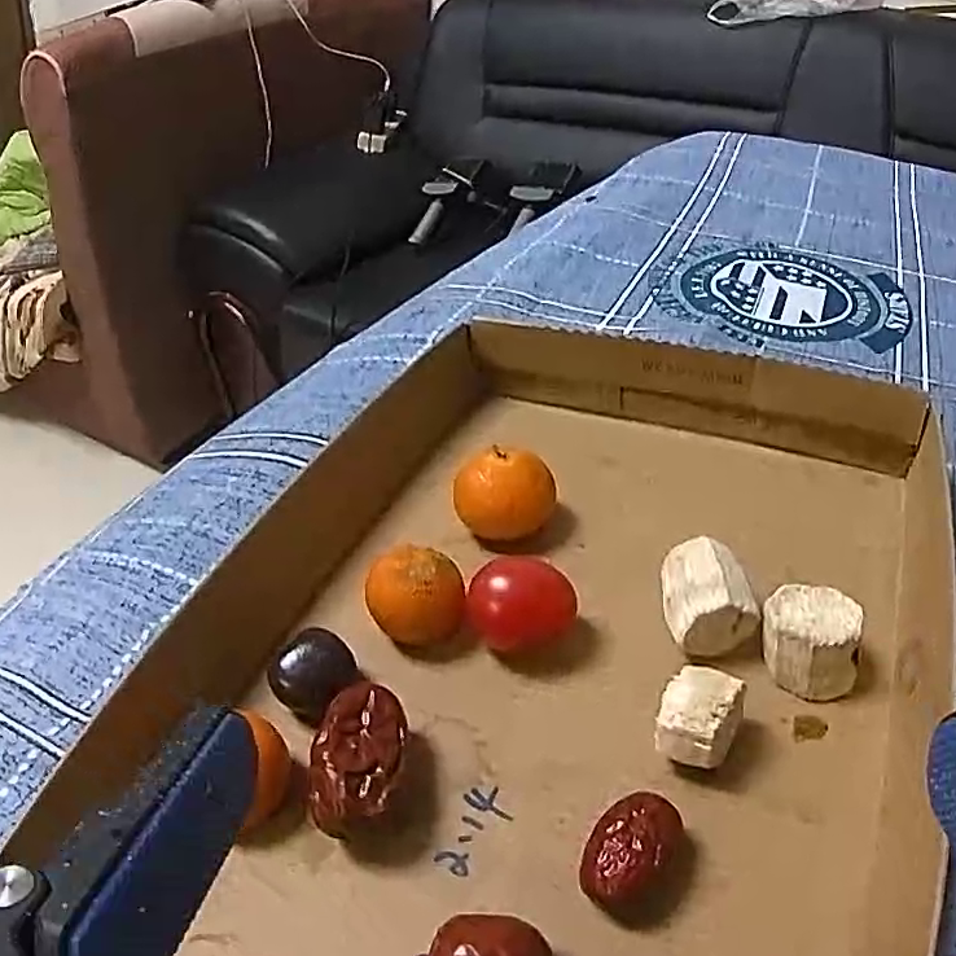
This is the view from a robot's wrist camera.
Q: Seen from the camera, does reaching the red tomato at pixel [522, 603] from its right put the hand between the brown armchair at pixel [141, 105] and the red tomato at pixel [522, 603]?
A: no
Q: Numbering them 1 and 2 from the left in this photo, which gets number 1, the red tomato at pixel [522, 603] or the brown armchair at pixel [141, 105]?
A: the brown armchair
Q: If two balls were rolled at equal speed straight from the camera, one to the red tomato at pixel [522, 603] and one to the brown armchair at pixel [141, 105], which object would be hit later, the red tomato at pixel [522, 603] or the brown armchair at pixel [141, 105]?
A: the brown armchair
